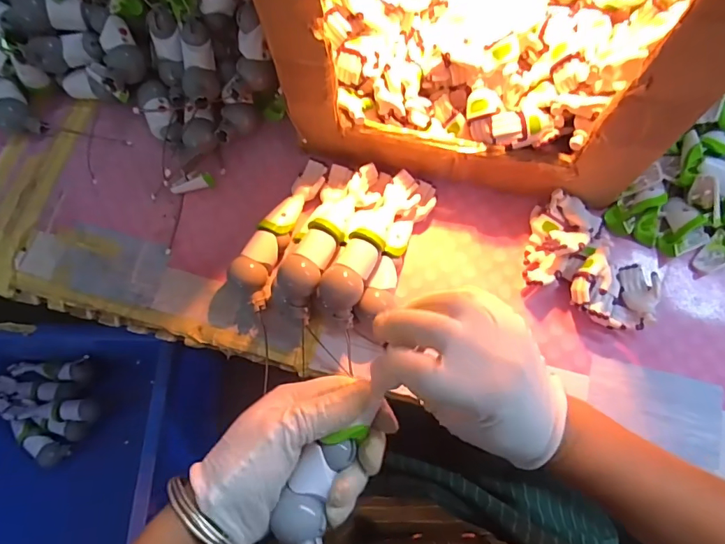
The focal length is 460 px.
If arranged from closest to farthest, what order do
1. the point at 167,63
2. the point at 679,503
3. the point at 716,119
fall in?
the point at 679,503 < the point at 716,119 < the point at 167,63

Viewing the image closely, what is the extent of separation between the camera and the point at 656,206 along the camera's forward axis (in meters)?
0.418

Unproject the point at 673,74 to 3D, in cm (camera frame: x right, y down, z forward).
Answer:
(19.2, -12.1, 28.1)

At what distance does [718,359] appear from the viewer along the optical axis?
40.2cm

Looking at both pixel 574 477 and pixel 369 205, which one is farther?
pixel 369 205

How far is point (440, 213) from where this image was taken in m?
0.459

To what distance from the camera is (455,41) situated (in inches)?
16.09

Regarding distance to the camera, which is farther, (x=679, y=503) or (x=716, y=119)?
(x=716, y=119)

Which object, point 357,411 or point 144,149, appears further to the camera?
point 144,149

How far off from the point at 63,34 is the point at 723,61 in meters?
0.567

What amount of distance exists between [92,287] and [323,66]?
30.8cm

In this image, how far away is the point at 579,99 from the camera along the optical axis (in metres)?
0.366

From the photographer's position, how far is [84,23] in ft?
1.490

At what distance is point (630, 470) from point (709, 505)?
0.046m

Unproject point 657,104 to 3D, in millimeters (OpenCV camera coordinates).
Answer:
(198, -112, 306)

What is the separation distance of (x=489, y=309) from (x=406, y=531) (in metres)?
0.261

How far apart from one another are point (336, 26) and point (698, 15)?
0.832 ft

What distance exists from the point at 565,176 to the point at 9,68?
57.7 centimetres

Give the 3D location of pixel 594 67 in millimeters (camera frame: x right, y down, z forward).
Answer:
(179, -158, 353)

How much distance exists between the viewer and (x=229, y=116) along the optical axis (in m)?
0.461

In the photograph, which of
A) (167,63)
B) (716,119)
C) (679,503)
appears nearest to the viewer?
(679,503)

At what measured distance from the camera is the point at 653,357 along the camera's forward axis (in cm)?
40.7

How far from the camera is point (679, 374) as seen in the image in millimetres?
395
